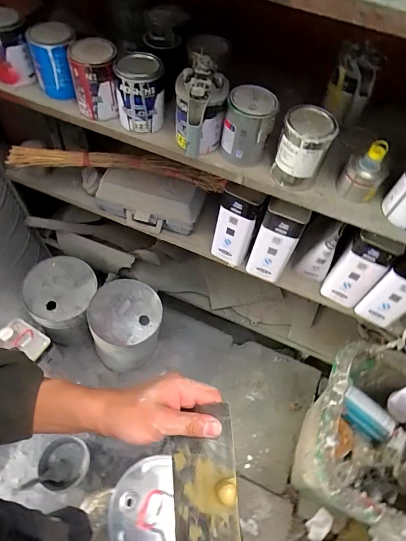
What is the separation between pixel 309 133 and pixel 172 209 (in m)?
0.47

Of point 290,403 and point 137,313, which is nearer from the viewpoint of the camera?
point 137,313

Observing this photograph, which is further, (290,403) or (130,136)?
(290,403)

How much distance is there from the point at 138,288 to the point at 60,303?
0.28 metres

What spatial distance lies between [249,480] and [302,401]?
1.173 ft

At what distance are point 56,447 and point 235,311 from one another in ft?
2.71

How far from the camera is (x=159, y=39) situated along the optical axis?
2.337 ft

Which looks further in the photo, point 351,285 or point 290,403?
point 290,403

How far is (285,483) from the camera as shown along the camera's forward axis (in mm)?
1225

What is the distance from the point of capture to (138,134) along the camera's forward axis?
77.0cm

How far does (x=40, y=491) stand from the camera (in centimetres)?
112.5

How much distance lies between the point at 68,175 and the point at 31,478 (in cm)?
104.6

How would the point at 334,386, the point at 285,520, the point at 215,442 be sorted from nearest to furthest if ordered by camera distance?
the point at 215,442, the point at 334,386, the point at 285,520

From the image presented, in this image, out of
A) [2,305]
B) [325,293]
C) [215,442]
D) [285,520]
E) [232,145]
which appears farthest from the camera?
[2,305]

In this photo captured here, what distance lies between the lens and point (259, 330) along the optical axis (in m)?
1.39

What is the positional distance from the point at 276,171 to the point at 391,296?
45.0cm

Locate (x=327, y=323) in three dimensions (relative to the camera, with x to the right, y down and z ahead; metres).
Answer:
(0.492, 0.208, 1.345)

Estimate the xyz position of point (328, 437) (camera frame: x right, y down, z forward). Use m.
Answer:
(0.299, 0.398, 0.816)

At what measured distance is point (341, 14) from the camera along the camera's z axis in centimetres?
44.4

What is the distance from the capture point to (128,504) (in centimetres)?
90.4

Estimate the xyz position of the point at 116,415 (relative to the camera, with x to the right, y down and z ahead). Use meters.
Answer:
(-0.081, 0.136, 0.320)

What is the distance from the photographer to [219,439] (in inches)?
12.86

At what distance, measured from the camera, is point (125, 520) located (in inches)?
35.25
